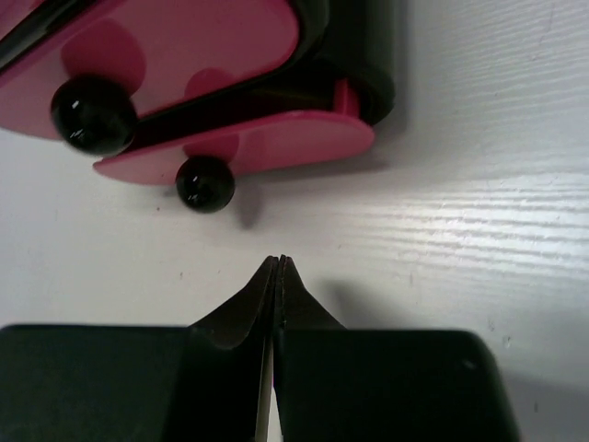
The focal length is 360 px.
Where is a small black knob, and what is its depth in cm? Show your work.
Pixel: (93, 110)
Edge pixels: (83, 151), (103, 78)
Span in pixels = √((103 − 83)² + (151 − 78)²) = 76 px
Real span ≈ 2.9 cm
Depth = focal length × real span / span in pixels = 360 × 2.9 / 76 = 13.7 cm
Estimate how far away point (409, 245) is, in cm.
15.8
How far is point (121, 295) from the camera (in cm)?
27.7
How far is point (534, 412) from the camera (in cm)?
12.4
